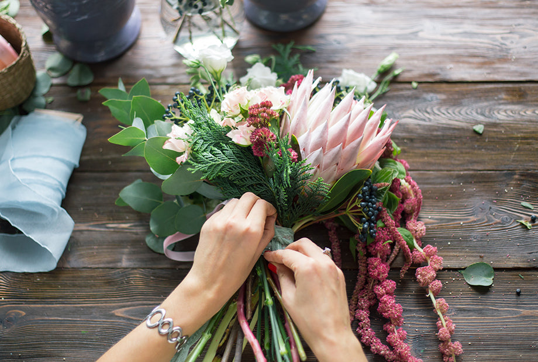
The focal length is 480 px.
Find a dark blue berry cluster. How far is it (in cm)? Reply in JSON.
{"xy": [368, 210], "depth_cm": 53.9}
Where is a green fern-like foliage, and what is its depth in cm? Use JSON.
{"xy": [250, 169], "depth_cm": 52.0}
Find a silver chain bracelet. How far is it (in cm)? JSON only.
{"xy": [167, 330], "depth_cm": 49.3}
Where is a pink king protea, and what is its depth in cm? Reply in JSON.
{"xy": [334, 130], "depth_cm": 49.8}
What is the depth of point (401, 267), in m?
0.63
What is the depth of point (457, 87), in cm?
73.0
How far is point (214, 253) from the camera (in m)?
0.50
